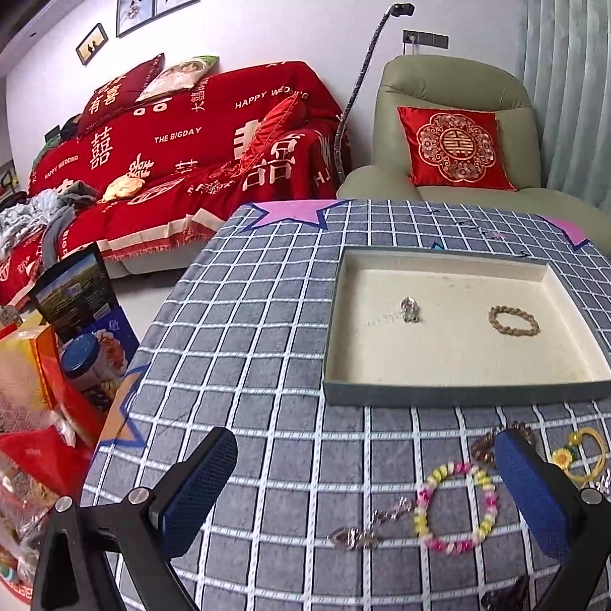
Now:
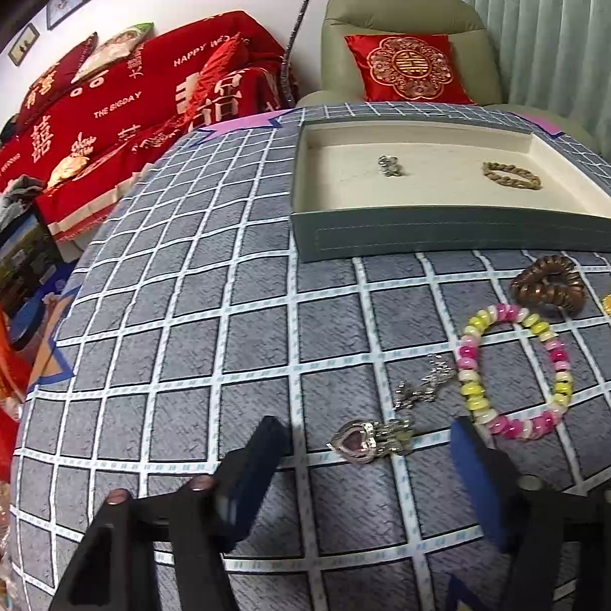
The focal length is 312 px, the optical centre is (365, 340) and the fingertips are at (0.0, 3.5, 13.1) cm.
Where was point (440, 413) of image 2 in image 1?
[397, 529]
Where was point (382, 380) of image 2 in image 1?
[367, 503]
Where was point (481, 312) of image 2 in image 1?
[442, 466]
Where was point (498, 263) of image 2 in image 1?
[471, 421]
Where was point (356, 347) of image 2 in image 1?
[355, 479]
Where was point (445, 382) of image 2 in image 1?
[405, 511]
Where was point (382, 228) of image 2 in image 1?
[387, 392]
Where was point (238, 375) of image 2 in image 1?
[277, 483]
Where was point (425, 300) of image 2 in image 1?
[407, 451]
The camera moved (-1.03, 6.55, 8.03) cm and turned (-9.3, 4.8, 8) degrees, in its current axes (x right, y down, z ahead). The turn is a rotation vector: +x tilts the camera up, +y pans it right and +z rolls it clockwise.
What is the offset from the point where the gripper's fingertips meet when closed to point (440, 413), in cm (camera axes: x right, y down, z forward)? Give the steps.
In image 1: (397, 529)
Lens distortion: too large to triangulate
Depth by eye ≈ 12.8 cm
Right of the camera ≈ 3.2 cm
Down from the camera ≈ 3.1 cm
From the fingertips = (right, down, depth) - fingertips = (3.2, 3.1, 12.8) - (0.0, 3.5, 13.1) = (3.2, -0.4, -0.3) cm
Is that point where the fingertips would close? maybe
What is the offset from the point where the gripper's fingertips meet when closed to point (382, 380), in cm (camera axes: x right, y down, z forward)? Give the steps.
In image 1: (367, 503)
Lens distortion: too large to triangulate
Depth by eye ≈ 13.8 cm
Right of the camera = (x - centre x) * depth / focal length = (382 - 365) * 13.8 / 312 = 0.8 cm
Down from the camera = (y - centre y) * depth / focal length = (380 - 340) * 13.8 / 312 = 1.8 cm
From the fingertips = (right, down, depth) - fingertips = (0.8, 1.8, 13.8) - (0.0, 3.5, 13.1) = (0.8, -1.7, 0.7) cm
Is that point where the fingertips would close? maybe
